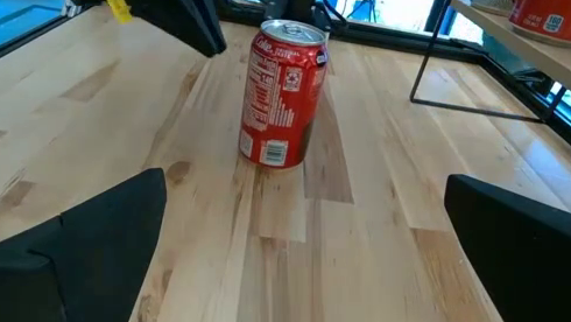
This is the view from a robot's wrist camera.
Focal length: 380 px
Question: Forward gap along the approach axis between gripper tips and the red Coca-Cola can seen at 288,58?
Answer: About 0.197 m.

